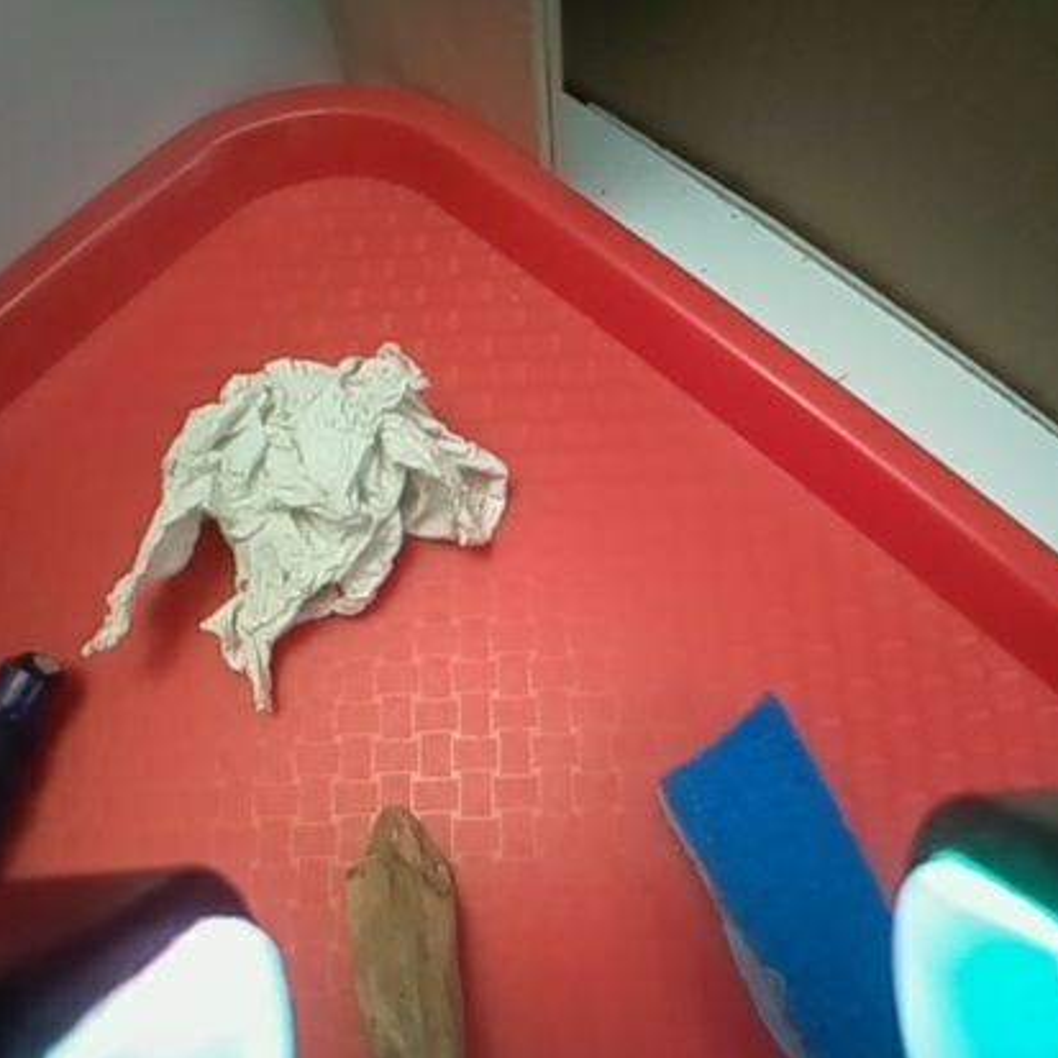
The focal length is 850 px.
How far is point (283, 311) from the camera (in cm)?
21.1
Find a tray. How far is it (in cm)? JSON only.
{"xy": [723, 536], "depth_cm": 19.4}
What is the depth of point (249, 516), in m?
0.174
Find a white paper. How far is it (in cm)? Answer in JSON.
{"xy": [318, 464], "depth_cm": 17.1}
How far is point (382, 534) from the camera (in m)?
0.179
